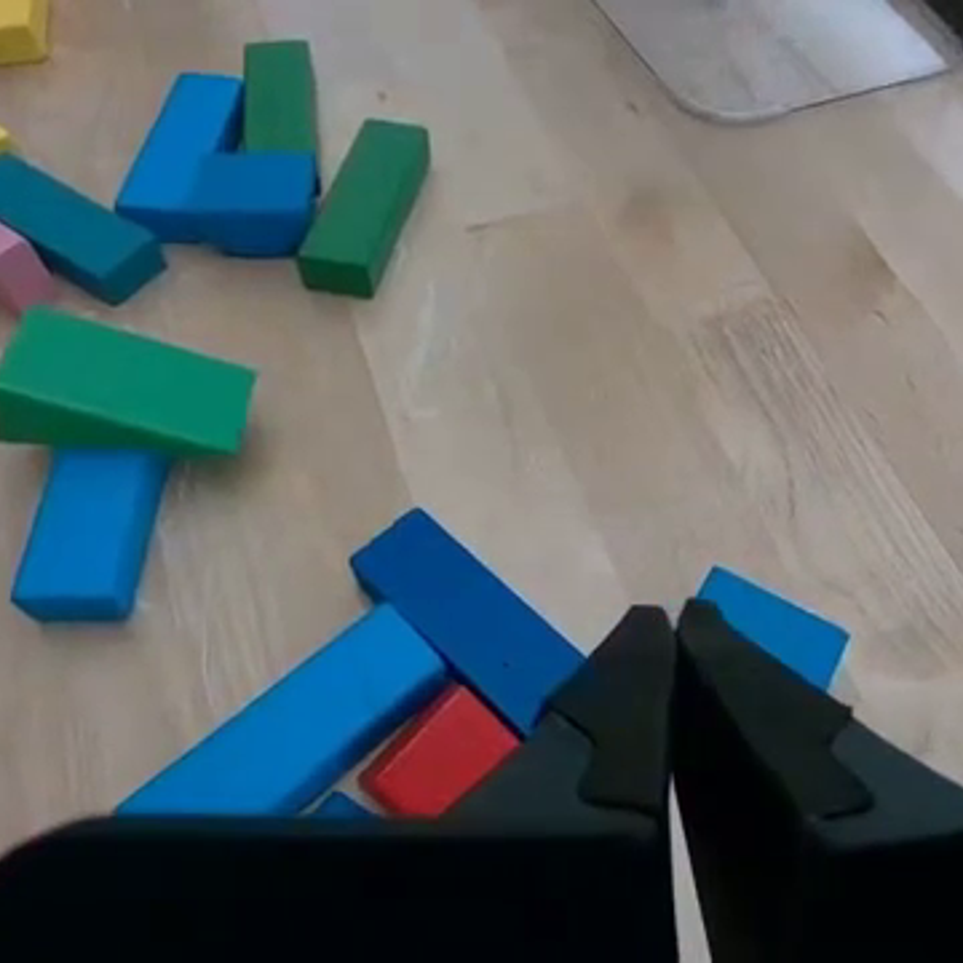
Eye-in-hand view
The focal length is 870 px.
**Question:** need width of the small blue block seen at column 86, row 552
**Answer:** ~3 centimeters

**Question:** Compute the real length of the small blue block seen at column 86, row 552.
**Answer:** ~5 centimeters

